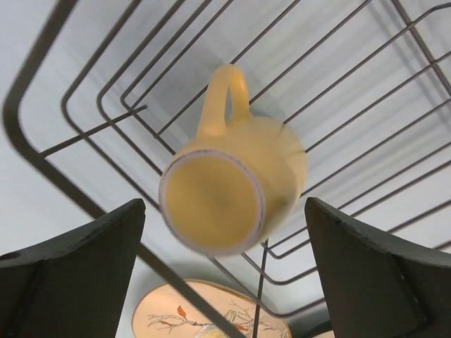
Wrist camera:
Please find the distance between the pale yellow mug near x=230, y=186 and the gripper's fingertips. Measure in mm. Right now, the pale yellow mug is 24 mm from the gripper tips.
Am I to the right of the beige floral-patterned plate near x=163, y=313, meaning I should slide left? yep
